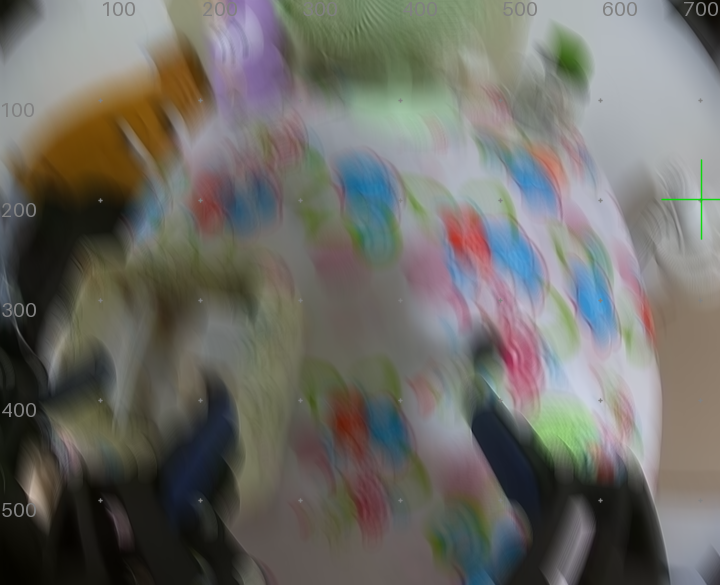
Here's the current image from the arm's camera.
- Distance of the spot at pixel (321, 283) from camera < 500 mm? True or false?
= True
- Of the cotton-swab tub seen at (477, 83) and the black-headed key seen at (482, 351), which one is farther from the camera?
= cotton-swab tub
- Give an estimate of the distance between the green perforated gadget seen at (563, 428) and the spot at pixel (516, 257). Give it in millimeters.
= 177
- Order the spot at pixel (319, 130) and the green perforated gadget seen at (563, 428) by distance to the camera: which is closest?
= green perforated gadget seen at (563, 428)
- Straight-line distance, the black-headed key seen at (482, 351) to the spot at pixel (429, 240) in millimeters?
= 118
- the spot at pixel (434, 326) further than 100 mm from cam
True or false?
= True
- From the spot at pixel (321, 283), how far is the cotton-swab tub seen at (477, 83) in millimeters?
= 395
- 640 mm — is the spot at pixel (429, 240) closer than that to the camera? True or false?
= True
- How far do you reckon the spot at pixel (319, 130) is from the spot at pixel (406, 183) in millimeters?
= 156
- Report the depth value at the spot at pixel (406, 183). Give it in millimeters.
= 314
